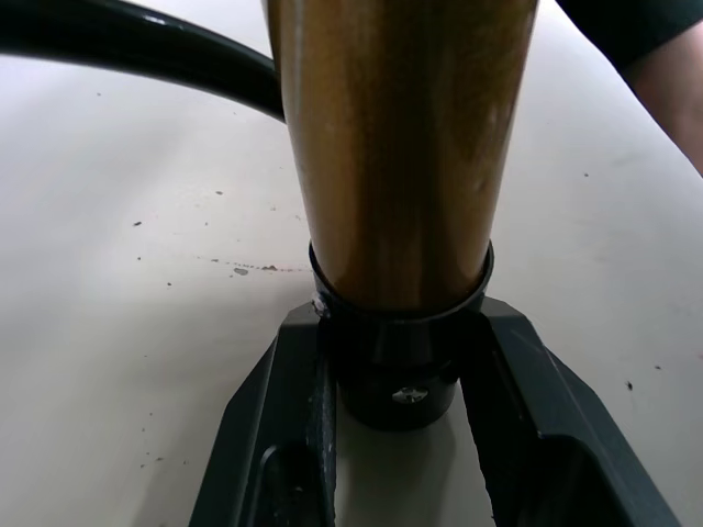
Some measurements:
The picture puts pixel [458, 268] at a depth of 6.3 cm.
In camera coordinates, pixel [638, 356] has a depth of 10.2 cm.
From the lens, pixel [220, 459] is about 5.9 cm away.
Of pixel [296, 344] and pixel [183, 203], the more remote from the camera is pixel [183, 203].
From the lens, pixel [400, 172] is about 5.2 cm away.
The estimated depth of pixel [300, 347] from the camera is 7.1 cm.
